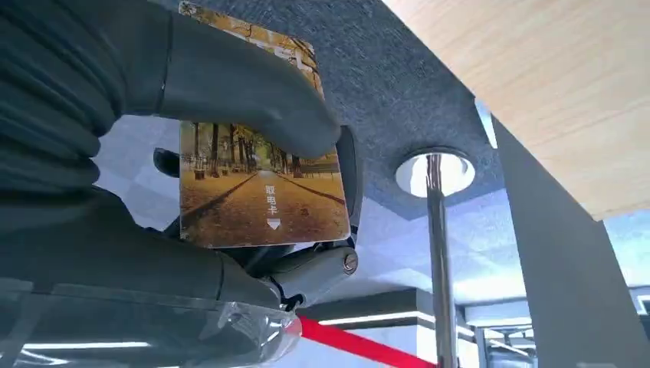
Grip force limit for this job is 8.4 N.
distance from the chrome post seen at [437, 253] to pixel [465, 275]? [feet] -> I get 4.6 feet.
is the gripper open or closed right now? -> Closed around a card-like item
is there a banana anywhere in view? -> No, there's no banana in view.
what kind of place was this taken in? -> It looks like an indoor space with grey and pale flooring and a light wood surface nearby.
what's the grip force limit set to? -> 8.4 N
